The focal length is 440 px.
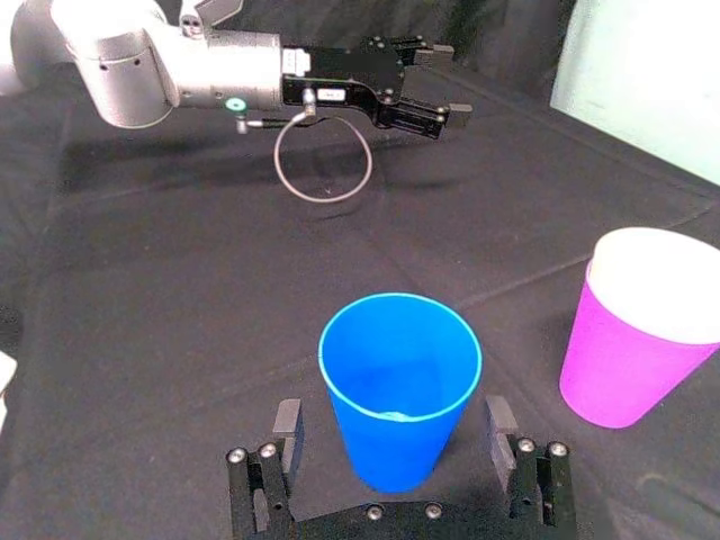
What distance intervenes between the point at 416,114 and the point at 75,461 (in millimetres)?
309

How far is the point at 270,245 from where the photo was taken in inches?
14.05

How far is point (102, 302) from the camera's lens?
0.307 meters

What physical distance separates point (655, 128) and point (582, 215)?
50.3 cm

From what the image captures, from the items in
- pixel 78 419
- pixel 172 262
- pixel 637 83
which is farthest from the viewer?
pixel 637 83

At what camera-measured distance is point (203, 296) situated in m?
0.313

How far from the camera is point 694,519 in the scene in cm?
20.2

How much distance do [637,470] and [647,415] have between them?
0.122ft

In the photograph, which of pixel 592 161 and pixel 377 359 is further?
pixel 592 161

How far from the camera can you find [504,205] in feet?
1.327

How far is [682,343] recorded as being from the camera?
174 millimetres

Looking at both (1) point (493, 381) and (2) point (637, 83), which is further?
(2) point (637, 83)

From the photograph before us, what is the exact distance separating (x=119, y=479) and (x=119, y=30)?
0.275m

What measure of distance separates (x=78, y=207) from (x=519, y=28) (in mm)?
768

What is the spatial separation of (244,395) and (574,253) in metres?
0.270

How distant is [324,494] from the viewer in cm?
20.9

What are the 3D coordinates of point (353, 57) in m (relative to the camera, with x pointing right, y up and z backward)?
(-0.009, 0.175, -0.352)

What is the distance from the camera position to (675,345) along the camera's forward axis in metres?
0.175

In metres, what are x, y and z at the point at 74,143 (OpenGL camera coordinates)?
(-0.330, 0.153, -0.500)

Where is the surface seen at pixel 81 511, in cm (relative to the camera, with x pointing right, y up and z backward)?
(-13.1, -10.8, -20.3)

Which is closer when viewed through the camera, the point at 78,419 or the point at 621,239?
the point at 621,239

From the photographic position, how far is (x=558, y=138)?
0.516 meters

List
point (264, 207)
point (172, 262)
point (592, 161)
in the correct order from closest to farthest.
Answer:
1. point (172, 262)
2. point (264, 207)
3. point (592, 161)
